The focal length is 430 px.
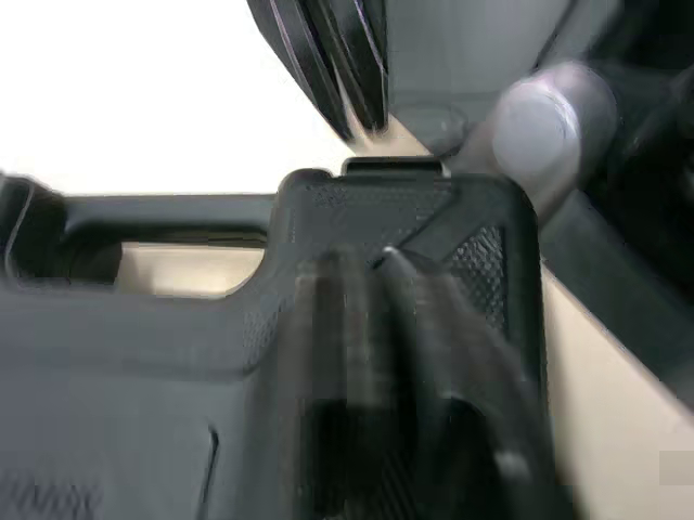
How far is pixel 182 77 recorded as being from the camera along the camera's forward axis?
241mm

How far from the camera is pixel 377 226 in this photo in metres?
0.109

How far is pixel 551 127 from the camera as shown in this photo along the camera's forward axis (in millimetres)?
307

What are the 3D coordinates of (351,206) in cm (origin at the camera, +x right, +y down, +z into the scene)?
(0.1, -1.4, 11.4)

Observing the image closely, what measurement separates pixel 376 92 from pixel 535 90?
0.810 ft

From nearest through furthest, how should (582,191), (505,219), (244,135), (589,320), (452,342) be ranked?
1. (452,342)
2. (505,219)
3. (589,320)
4. (244,135)
5. (582,191)

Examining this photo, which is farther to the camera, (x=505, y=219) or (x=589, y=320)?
(x=589, y=320)

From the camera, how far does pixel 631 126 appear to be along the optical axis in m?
0.287

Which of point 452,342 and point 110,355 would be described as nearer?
point 452,342

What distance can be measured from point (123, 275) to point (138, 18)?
0.642 feet

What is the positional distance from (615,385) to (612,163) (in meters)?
0.229

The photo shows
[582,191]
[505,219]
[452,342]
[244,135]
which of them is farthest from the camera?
[582,191]

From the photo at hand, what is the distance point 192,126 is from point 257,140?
41 mm

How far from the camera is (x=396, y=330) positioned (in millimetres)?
66

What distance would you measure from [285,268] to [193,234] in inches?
2.00

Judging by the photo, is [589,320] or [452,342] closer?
[452,342]

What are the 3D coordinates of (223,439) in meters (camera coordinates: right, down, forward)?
(-0.025, 0.036, 0.084)

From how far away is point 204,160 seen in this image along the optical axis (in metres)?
0.210

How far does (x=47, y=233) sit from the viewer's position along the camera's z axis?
13.9 cm

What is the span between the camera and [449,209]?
111 millimetres

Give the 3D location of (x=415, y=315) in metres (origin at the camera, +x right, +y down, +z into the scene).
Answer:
(0.010, 0.009, 0.065)

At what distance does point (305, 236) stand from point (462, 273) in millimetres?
41

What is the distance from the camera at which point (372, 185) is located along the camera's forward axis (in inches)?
4.56
